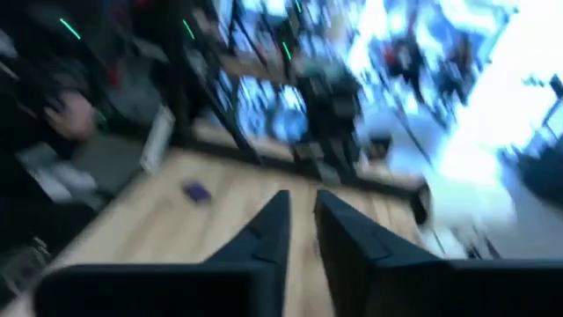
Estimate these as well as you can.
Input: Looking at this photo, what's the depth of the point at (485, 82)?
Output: ~368.9 cm
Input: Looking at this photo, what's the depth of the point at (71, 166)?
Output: ~61.8 cm
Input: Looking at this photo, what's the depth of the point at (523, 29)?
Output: ~340.9 cm
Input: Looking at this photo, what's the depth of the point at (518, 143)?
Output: ~334.0 cm
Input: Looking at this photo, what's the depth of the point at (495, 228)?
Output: ~54.4 cm
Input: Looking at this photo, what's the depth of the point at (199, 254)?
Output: ~48.7 cm
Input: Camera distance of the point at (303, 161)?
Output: ~55.2 cm
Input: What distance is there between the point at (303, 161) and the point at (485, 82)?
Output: ~420.2 cm
